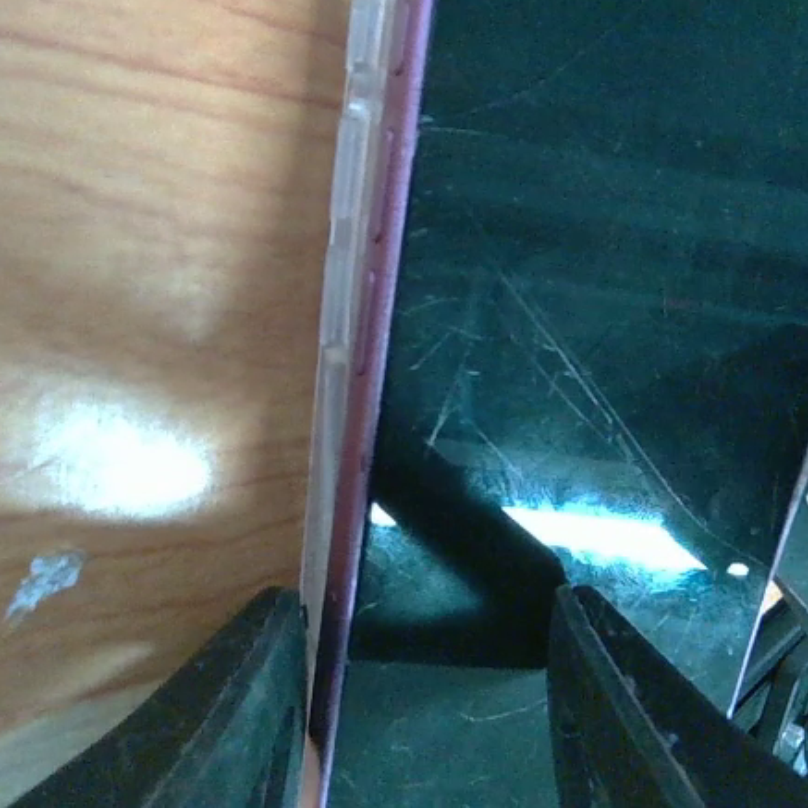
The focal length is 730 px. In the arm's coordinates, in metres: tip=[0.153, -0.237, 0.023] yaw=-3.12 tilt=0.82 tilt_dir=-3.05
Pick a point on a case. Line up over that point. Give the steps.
Case: pixel (346, 198)
Spot straight below the gripper: (419, 625)
Offset right in the picture ≈ 0.002 m
Offset up in the picture ≈ 0.055 m
Picture right, in the arm's axes = (cos(yaw), sin(yaw)) = (cos(-3.12), sin(-3.12)) = (-1.000, -0.022)
Picture up, in the arm's axes = (-sin(yaw), cos(yaw)) = (0.022, -1.000)
Move = offset right · picture right + offset up · picture up = 0.002 · (-1.000, -0.022) + 0.055 · (0.022, -1.000) = (-0.001, -0.055) m
New position = tip + move = (0.153, -0.237) + (-0.001, -0.055) = (0.152, -0.292) m
Distance to move = √((-0.001)² + (-0.055)²) = 0.055 m
Lined up before the move (within 0.02 m)? 0.055 ≥ 0.02, so no
